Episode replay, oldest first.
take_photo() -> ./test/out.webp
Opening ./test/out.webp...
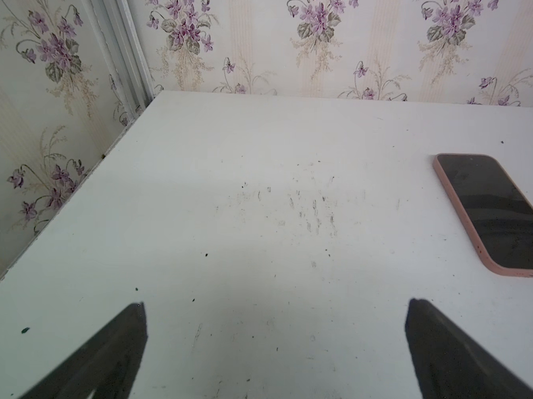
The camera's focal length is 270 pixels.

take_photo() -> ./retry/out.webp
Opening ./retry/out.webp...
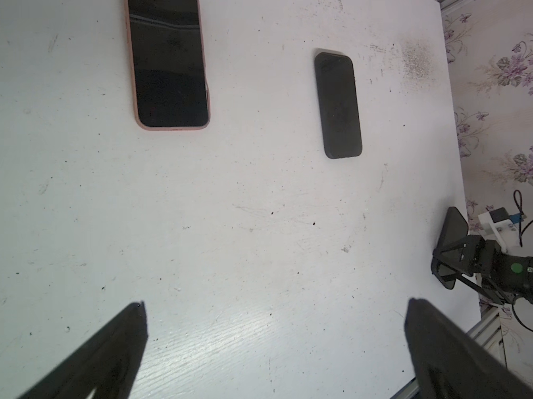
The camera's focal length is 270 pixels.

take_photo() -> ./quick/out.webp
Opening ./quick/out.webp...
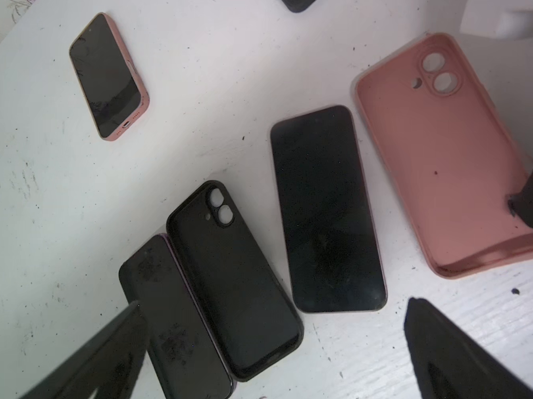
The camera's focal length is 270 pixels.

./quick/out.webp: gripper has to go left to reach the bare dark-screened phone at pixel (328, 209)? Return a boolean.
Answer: False
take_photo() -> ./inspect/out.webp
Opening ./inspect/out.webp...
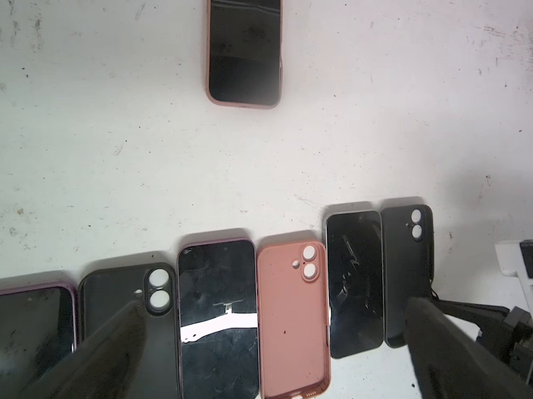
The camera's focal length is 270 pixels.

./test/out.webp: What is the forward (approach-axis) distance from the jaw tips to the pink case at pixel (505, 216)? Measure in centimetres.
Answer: It's 15.4 centimeters.
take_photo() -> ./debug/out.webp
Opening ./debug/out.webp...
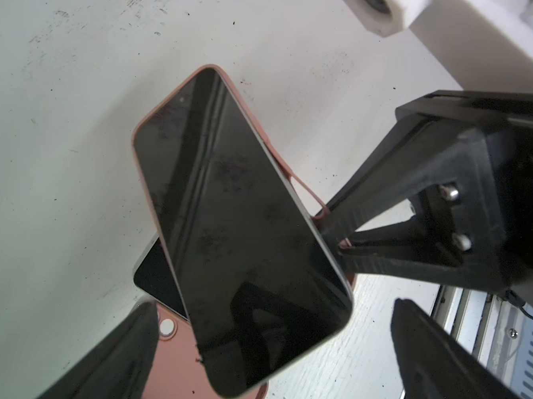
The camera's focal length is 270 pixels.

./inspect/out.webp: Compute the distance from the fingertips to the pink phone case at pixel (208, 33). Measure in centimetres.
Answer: I'd put it at 23.9 centimeters.
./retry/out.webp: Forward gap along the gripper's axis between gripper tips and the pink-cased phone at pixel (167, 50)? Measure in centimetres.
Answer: Something like 23.8 centimeters.
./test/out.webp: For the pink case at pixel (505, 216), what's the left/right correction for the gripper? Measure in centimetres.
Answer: That's 23.1 centimeters right.
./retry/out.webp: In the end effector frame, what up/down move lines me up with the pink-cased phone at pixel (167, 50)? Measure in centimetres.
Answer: Looks like 6.1 centimeters up.
